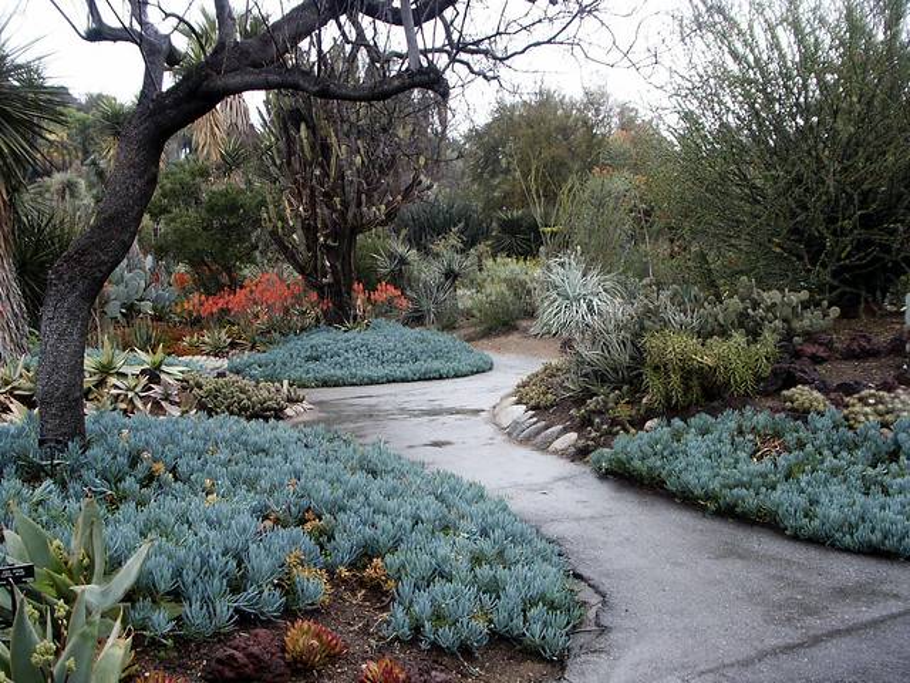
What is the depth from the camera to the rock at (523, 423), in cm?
760.5
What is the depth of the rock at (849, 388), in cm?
612.7
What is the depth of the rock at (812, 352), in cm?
696.1
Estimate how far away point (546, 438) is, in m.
7.137
